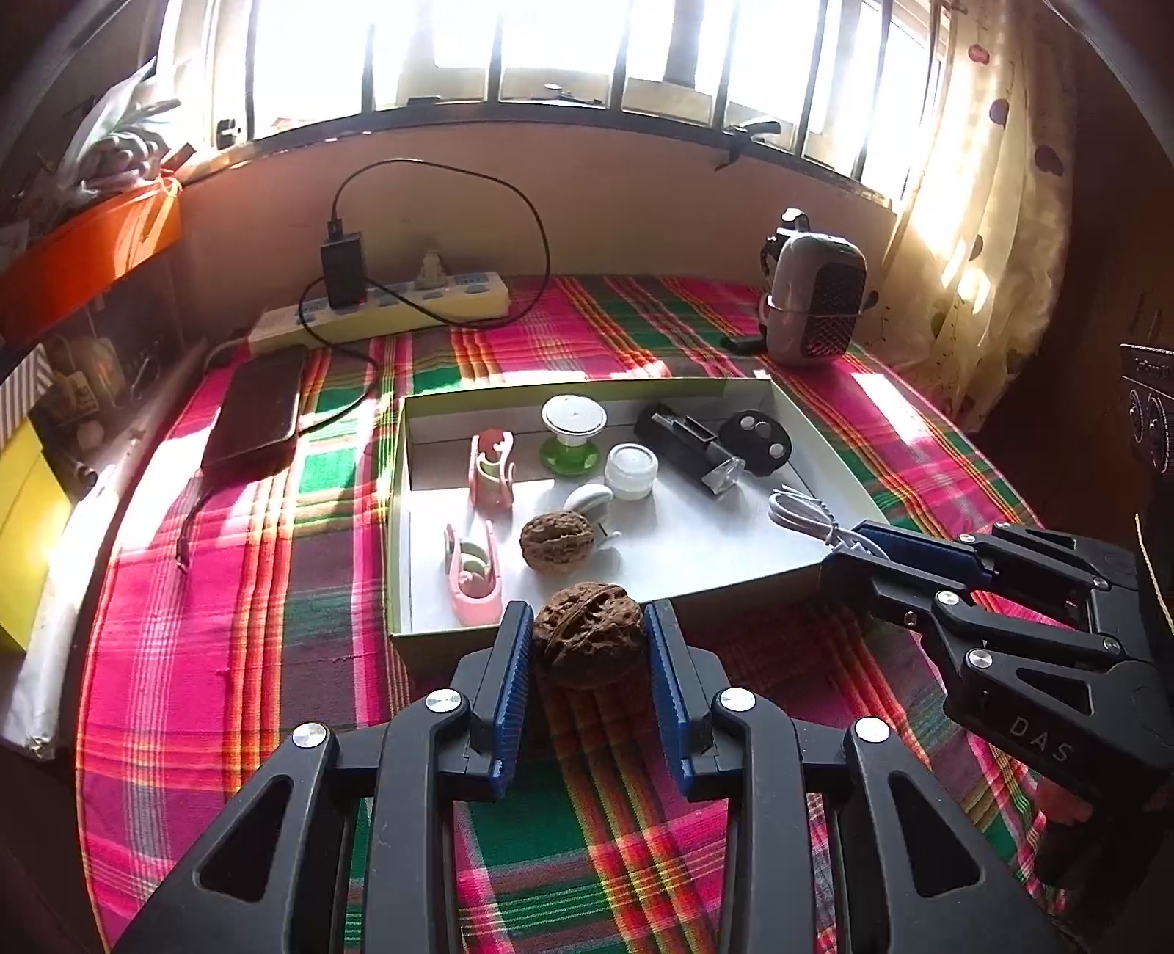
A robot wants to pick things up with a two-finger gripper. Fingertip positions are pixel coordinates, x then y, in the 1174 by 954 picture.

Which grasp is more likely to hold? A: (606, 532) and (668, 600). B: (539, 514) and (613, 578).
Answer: B

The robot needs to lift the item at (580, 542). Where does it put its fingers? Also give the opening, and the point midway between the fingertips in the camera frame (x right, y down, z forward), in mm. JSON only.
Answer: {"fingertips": [[515, 519], [614, 586]], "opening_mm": 59, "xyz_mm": [-11, 24, 208]}

